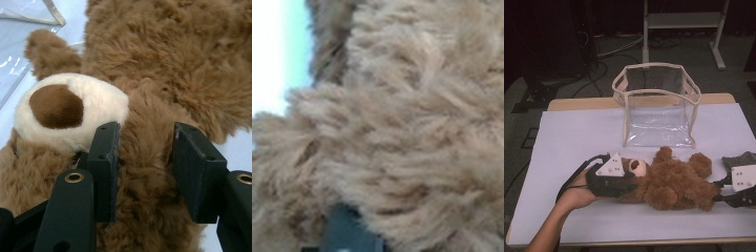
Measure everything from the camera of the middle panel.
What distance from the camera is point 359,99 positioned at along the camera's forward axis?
9.4 cm

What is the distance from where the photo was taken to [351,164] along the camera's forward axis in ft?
0.296

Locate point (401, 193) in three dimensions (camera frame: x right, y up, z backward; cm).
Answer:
(0.4, -1.1, -8.5)

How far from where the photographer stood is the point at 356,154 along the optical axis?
0.091 metres

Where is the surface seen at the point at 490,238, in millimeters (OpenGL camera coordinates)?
(18, -18, -83)

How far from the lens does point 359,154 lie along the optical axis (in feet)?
0.297

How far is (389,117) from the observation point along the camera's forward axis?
0.090m

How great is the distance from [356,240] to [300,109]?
31mm

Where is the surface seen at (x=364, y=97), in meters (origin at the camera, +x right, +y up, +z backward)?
(-0.002, 0.005, -0.093)

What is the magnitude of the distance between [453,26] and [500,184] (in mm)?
30

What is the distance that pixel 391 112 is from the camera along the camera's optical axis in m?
0.090

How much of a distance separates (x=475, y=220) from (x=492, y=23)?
0.115 ft

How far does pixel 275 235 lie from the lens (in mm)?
96

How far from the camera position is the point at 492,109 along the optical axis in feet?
0.288

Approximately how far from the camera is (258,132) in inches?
4.10

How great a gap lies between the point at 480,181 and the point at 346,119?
0.085ft
